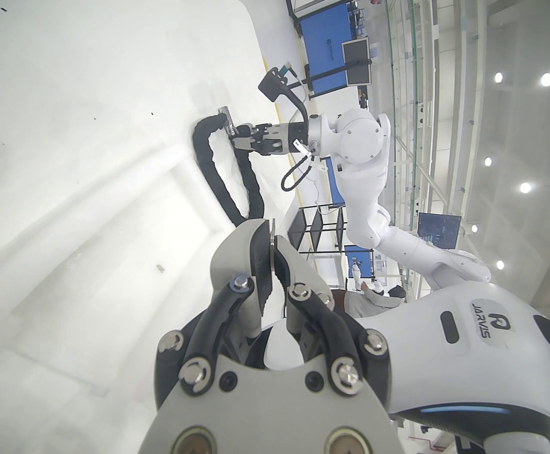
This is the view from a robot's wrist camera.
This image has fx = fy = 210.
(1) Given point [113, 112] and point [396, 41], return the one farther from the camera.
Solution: Point [396, 41]
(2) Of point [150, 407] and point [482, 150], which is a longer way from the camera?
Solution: Point [482, 150]
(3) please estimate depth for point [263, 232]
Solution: 13.0 cm
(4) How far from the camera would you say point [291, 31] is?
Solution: 339.5 cm
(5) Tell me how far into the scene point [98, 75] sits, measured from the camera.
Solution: 20.9 cm
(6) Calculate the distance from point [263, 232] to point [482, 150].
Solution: 530.0 cm
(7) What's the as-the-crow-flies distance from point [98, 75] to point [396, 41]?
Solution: 547.2 cm
